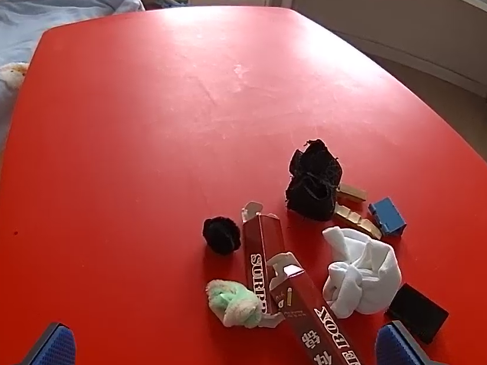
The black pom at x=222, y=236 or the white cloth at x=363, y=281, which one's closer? the white cloth
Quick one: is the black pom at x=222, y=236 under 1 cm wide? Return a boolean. false
